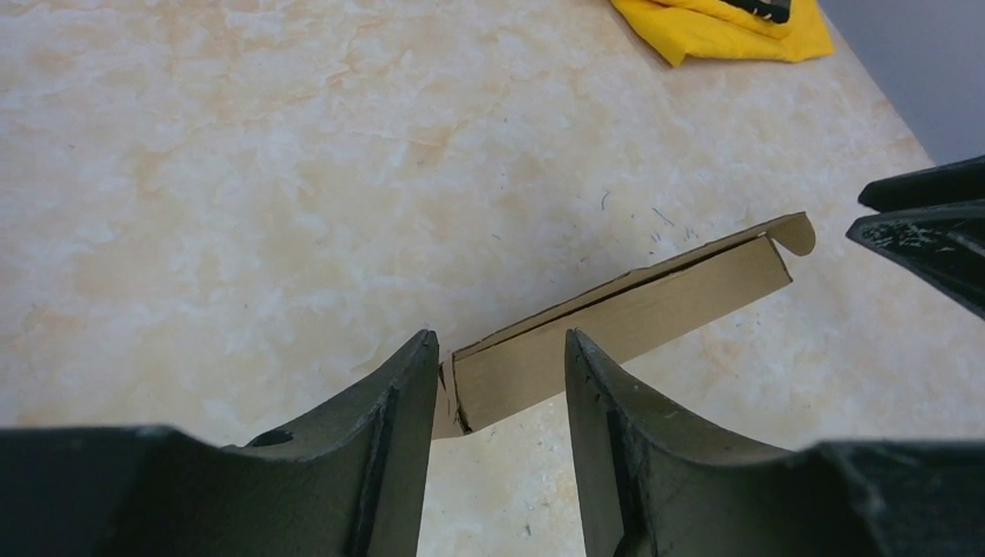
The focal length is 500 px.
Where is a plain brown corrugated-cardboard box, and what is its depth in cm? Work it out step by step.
Location: (671, 296)
Edge pixels: (600, 285), (634, 357)
Size in the image = sqrt((634 - 600)**2 + (357 - 285)**2) = 80 px
Real size ~ 3.7 cm
Distance = focal length * real size / size in the image = 500 * 3.7 / 80 = 23.1 cm
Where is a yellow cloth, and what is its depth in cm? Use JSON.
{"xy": [689, 28], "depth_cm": 47.7}
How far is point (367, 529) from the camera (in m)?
0.069
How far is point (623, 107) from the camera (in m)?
0.466
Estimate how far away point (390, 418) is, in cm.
8.5
